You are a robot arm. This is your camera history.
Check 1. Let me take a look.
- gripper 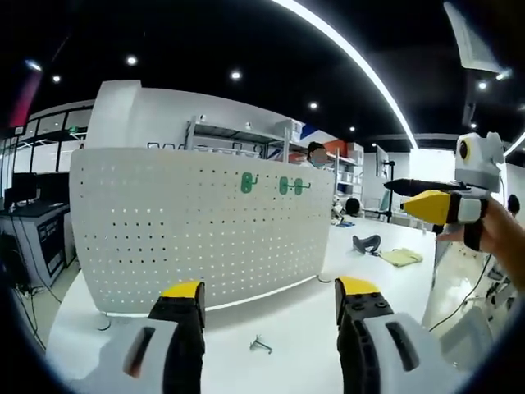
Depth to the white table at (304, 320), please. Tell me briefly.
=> Estimated at 0.34m.
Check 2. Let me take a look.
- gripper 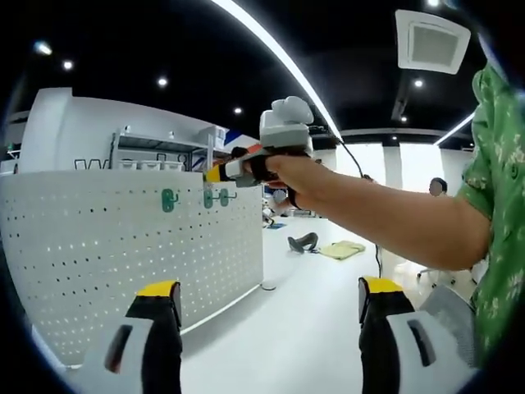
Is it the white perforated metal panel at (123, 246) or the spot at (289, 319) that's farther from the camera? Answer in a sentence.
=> The spot at (289, 319), it's more distant.
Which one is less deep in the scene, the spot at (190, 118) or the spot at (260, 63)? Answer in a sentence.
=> The spot at (260, 63) is closer.
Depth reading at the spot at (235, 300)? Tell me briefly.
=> Depth: 0.46m.
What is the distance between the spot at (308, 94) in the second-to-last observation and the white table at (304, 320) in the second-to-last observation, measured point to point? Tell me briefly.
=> Best guess: 3.55m.
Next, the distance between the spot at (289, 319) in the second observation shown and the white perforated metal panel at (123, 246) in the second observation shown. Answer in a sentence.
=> It comes to 0.41m.
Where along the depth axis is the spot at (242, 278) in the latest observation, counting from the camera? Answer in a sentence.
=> Its depth is about 0.48m.
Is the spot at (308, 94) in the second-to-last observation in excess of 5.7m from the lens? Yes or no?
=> no
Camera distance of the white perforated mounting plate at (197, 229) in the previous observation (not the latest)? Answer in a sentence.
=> The depth is 0.33m.
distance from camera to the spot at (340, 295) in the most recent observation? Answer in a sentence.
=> Its depth is about 0.45m.
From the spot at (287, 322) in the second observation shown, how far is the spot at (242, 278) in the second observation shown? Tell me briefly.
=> 0.19m
